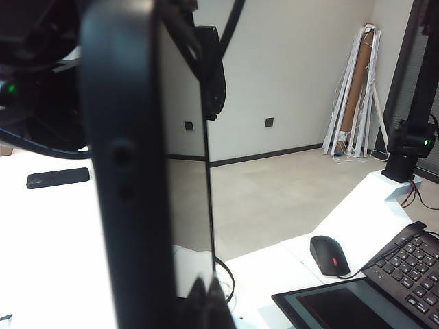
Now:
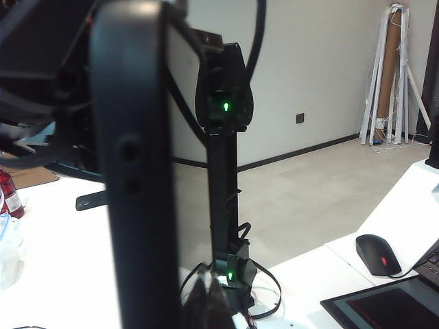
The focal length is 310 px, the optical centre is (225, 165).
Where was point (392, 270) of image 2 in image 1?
[341, 271]
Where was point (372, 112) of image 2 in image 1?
[336, 124]
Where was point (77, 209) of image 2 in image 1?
[28, 187]
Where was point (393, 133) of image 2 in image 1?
[353, 147]
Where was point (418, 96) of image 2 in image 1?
[379, 115]
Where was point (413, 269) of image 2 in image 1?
[360, 271]
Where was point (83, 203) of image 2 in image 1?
[35, 182]
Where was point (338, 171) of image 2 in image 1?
[300, 177]
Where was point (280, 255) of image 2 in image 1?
[236, 253]
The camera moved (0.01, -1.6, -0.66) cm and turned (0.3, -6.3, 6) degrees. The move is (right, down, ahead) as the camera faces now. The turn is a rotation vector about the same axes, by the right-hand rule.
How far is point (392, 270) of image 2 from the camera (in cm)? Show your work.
Match in image 1: (341, 271)
Lens distortion: small
Without the rotation = (341, 271) rotated by (-0.3, 6.3, -6) degrees = (393, 263)
Disparity in y = 263 - 270 = -7 px, too small to triangulate
Depth by eye ≈ 61.3 cm
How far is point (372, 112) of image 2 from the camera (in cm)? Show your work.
Match in image 1: (336, 124)
Lens distortion: small
Without the rotation = (336, 124) rotated by (-0.3, 6.3, -6) degrees = (371, 110)
Disparity in y = 110 - 112 = -2 px, too small to triangulate
Depth by eye ≈ 358.5 cm
